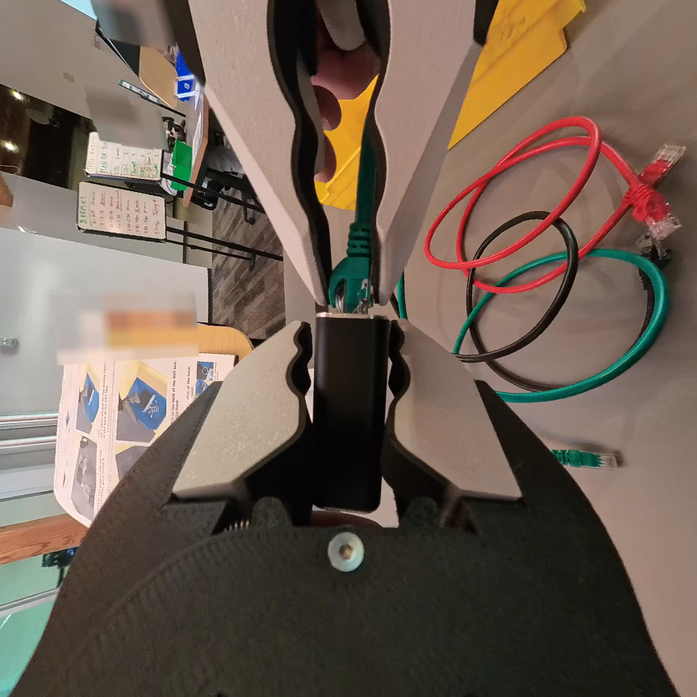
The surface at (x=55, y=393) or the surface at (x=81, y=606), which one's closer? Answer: the surface at (x=81, y=606)
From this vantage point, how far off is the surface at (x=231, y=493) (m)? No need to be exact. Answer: 0.06 m
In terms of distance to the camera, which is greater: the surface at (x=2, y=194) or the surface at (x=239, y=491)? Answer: the surface at (x=2, y=194)
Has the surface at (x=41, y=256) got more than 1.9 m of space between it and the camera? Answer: yes
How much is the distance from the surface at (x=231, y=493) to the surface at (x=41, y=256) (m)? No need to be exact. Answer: 5.16 m
